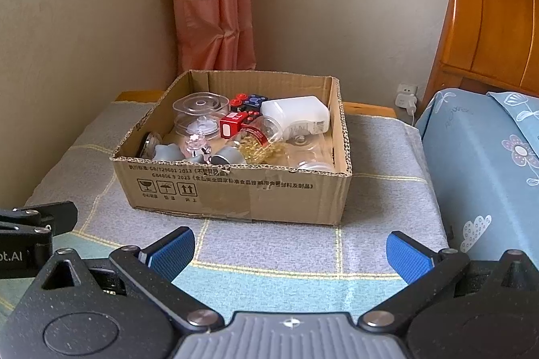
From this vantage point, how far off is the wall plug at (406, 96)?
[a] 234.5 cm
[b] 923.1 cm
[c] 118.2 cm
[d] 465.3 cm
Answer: [c]
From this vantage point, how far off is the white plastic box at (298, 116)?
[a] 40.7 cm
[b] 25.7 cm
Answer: [a]
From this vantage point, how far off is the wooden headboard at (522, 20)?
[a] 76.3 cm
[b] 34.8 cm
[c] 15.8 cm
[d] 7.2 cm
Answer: [a]
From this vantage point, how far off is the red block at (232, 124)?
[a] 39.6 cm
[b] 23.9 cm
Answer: [a]
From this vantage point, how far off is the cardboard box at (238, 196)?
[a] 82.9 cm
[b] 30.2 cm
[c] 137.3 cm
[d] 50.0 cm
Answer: [b]
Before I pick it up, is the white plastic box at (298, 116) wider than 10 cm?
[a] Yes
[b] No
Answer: [b]
